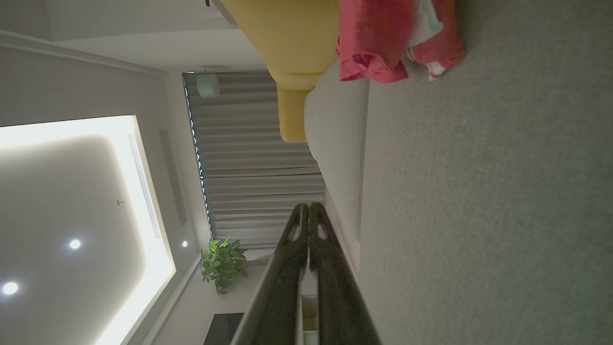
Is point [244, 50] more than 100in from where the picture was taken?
no
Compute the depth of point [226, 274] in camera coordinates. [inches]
132.9in
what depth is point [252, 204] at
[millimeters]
4012mm
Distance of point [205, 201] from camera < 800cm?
yes
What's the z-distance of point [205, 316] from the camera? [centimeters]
291.5cm
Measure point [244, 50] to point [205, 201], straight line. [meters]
2.581m
